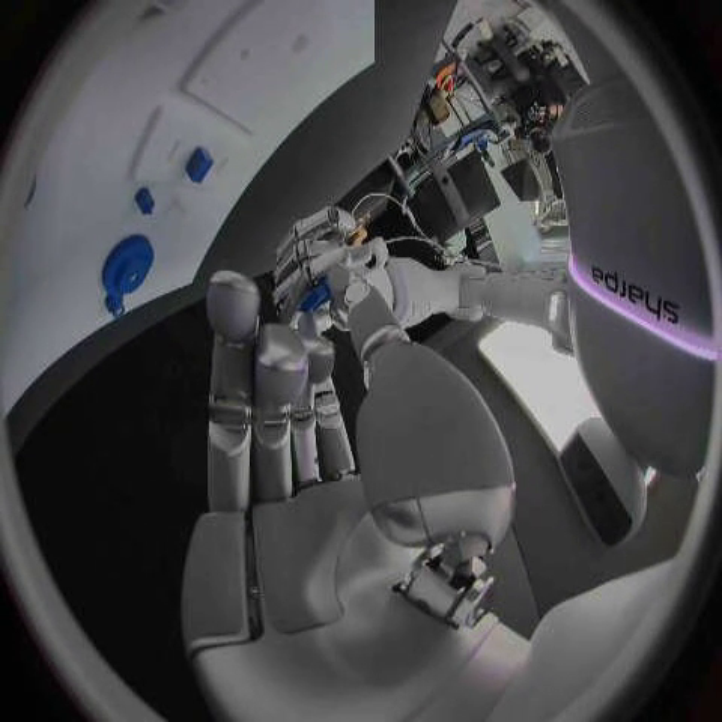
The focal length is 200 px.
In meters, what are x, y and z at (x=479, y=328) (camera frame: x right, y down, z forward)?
(1.567, -0.306, 2.276)

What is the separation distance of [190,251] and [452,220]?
120.0cm

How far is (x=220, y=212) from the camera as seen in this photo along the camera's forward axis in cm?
21.0

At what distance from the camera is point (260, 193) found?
10.33 inches

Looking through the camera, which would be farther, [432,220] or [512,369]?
[512,369]

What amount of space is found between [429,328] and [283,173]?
8.902 ft

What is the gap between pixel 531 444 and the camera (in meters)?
1.255

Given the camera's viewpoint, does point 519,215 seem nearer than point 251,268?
No

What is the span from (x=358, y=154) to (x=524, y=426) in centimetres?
197.1

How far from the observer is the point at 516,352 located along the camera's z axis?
1.700m

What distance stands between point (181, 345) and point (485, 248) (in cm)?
334.3

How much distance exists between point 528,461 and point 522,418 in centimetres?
31.9

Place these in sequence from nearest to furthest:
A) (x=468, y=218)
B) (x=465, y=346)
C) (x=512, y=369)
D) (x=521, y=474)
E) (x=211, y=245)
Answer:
(x=211, y=245)
(x=468, y=218)
(x=521, y=474)
(x=512, y=369)
(x=465, y=346)

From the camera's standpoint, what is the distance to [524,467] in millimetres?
1220

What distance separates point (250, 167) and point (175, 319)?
0.744m

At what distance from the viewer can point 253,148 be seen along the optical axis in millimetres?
162

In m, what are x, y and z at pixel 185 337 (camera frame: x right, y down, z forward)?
(-0.691, -0.069, 0.652)

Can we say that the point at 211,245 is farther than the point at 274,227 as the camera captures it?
No

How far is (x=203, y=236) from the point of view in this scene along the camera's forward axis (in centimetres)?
21.8

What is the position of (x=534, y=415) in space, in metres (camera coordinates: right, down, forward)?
(1.504, 0.385, 1.273)

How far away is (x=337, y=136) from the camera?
0.270 meters

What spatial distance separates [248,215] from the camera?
0.952 feet

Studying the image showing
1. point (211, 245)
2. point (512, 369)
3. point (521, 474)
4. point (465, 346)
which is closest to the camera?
point (211, 245)
